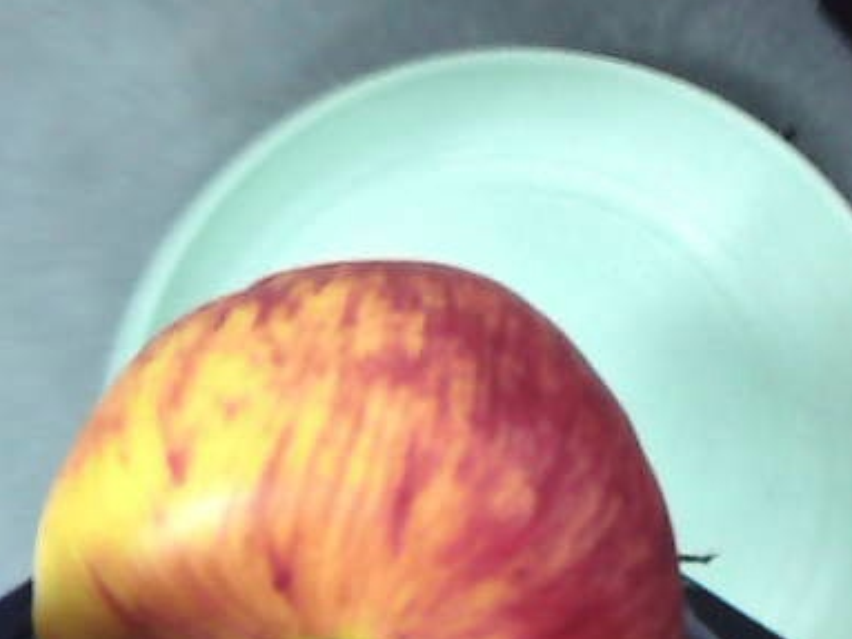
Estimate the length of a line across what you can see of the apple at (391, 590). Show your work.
Physical span ~ 6.1 cm
Opposite edges: (36, 590), (679, 590)
Span in pixels = 679 - 36 = 643 px
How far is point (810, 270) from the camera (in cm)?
24.4
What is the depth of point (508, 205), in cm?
26.8
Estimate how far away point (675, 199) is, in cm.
25.6
